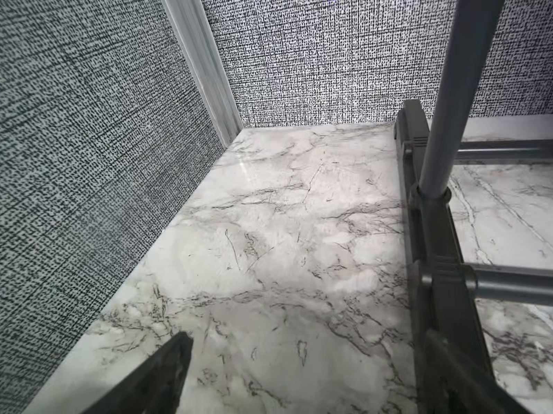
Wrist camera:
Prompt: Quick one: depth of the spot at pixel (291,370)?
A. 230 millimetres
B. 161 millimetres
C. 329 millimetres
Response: B

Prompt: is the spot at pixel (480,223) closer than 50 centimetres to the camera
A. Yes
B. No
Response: A

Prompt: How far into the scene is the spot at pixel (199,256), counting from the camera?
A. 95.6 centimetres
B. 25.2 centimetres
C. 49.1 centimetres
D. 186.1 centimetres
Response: B

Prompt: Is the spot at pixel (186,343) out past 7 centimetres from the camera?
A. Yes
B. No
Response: A

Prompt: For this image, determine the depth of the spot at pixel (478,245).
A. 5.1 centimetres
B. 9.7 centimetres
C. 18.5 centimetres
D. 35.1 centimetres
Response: C

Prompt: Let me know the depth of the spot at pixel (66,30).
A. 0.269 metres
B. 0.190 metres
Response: A

